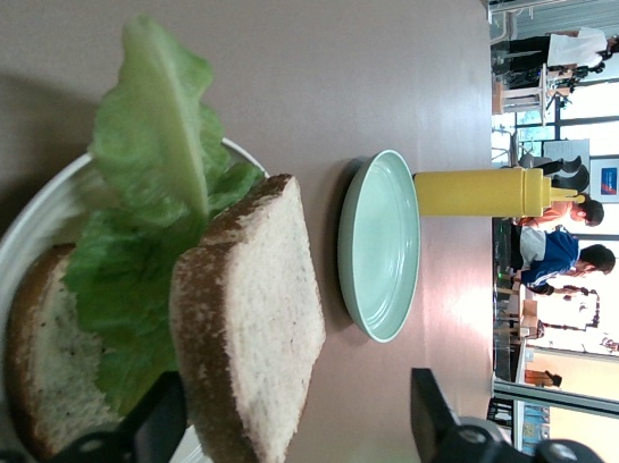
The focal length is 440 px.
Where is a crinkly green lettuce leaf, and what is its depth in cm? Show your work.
Pixel: (157, 149)
Edges: (102, 389), (205, 62)
Size in pixels = √((205 - 102)² + (389 - 62)²) = 343 px
True size ≈ 13.8 cm
Depth = focal length · true size / size in pixels = 440 · 13.8 / 343 = 17.7 cm
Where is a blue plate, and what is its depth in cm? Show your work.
Pixel: (378, 235)
Edges: (378, 153), (378, 341)
Size in pixels = 341 - 153 = 188 px
True size ≈ 19.6 cm
Depth = focal length · true size / size in pixels = 440 · 19.6 / 188 = 45.9 cm
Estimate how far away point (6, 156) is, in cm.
16.4
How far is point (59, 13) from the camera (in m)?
0.182
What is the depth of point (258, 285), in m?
0.149
